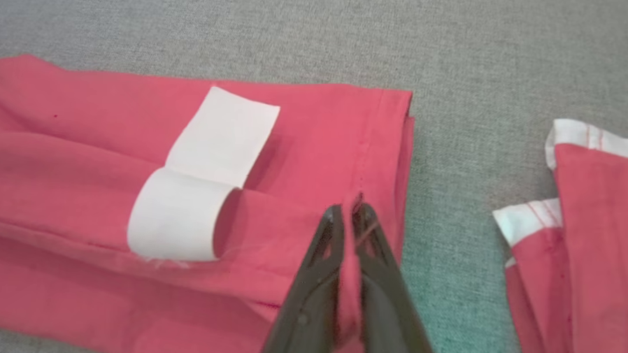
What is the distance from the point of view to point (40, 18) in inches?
8.48

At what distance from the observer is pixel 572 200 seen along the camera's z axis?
0.104 meters

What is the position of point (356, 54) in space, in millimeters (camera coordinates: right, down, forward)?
(21, -60, 171)

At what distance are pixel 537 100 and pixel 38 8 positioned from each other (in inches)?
11.28

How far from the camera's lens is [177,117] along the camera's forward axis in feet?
0.465

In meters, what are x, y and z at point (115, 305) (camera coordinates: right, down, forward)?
(-0.071, 0.046, 0.128)

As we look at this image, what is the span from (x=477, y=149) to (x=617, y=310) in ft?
0.250

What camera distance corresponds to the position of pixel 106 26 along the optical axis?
7.98 inches

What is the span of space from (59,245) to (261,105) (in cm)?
8.0

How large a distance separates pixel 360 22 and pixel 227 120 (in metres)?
0.099

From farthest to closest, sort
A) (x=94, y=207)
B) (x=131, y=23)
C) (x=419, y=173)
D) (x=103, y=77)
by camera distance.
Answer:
(x=131, y=23) > (x=103, y=77) > (x=419, y=173) > (x=94, y=207)

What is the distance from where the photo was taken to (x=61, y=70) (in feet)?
0.560

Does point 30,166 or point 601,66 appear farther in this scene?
point 601,66

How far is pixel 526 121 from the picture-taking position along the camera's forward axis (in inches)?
5.67

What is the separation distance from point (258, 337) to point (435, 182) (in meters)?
0.089

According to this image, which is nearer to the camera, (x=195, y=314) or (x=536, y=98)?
(x=195, y=314)

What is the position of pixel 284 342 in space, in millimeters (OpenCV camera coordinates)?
(-5, 29, 61)

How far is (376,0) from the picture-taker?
7.39 inches

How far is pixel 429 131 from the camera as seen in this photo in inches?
5.81

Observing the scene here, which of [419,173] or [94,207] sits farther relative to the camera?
[419,173]

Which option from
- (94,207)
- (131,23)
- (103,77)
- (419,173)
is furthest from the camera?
(131,23)

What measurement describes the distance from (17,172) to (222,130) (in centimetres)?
7.6

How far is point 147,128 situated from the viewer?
0.141 m
